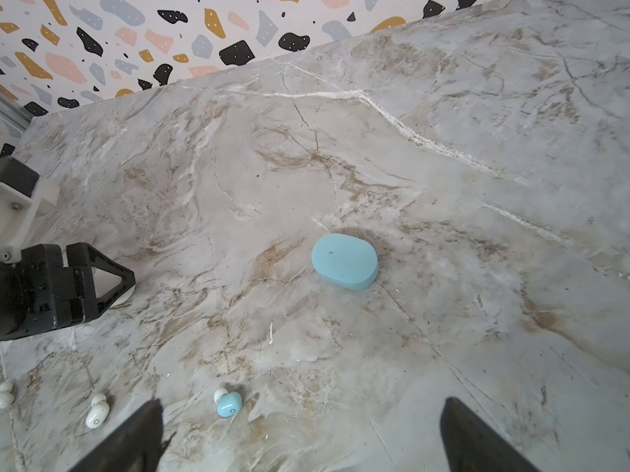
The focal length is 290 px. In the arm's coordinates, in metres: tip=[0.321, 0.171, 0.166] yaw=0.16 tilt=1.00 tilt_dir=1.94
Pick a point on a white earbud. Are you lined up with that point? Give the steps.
White earbud: at (98, 412)
Where the gripper would land if it went straight down: (363, 420)
Error right in the image ≈ -0.248 m
Error up in the image ≈ 0.003 m
Image right, in the arm's axes = (cos(yaw), sin(yaw)) = (cos(0.16), sin(0.16)) = (0.987, 0.159)
Image up, in the arm's axes = (-sin(yaw), cos(yaw)) = (-0.159, 0.987)
Move = error right · image right + error up · image up = -0.248 · (0.987, 0.159) + 0.003 · (-0.159, 0.987) = (-0.245, -0.036) m
Target = tip + move = (0.321, 0.171) + (-0.245, -0.036) = (0.076, 0.135) m
Length of the move = √((-0.245)² + (-0.036)²) = 0.248 m
Lined up (within 0.02 m)? 0.248 ≥ 0.02, so no
